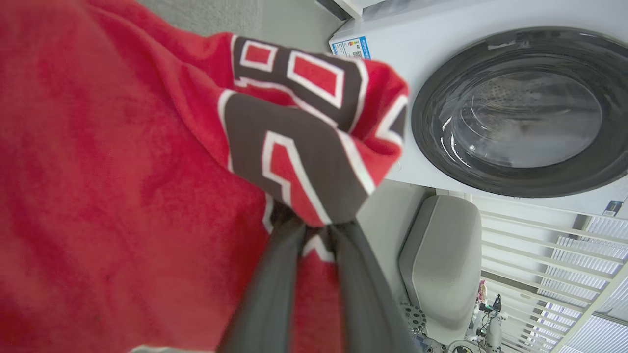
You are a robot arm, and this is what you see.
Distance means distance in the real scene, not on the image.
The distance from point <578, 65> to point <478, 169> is 32.3 cm.
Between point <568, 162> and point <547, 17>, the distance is 33.9 cm.
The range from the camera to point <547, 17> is 37.4 cm.
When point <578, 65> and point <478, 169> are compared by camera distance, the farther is point <478, 169>.
